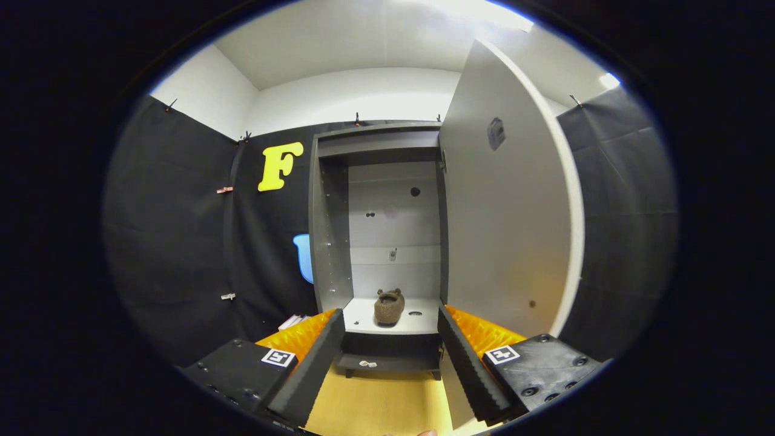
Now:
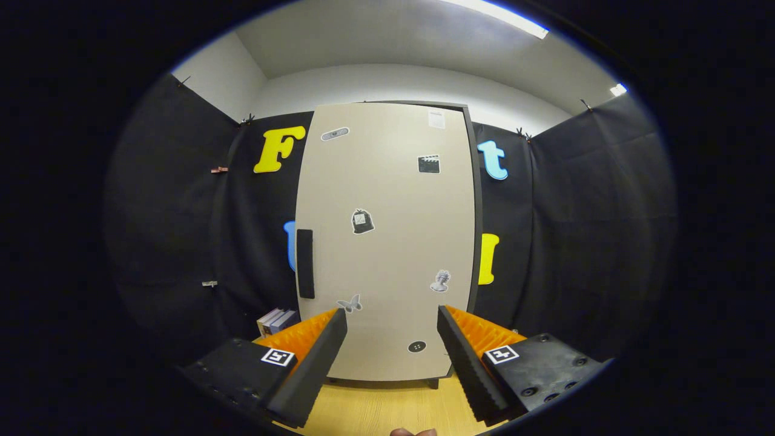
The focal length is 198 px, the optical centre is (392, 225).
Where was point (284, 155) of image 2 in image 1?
[286, 172]
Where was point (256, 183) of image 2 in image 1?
[262, 200]
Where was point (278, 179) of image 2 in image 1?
[283, 195]
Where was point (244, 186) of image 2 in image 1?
[251, 204]
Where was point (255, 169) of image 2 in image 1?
[260, 188]
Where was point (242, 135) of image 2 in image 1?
[242, 154]
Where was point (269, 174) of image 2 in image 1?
[274, 191]
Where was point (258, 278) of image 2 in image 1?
[274, 289]
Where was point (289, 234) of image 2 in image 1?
[299, 247]
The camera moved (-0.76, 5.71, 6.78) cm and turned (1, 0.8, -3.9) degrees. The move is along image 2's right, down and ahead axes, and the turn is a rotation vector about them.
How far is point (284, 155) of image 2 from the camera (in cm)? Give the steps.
Match in image 1: (286, 172)
Lens distortion: too large to triangulate
Depth by eye ≈ 79.4 cm
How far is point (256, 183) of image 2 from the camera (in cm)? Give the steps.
Match in image 1: (262, 200)
Lens distortion: too large to triangulate
Depth by eye ≈ 77.4 cm
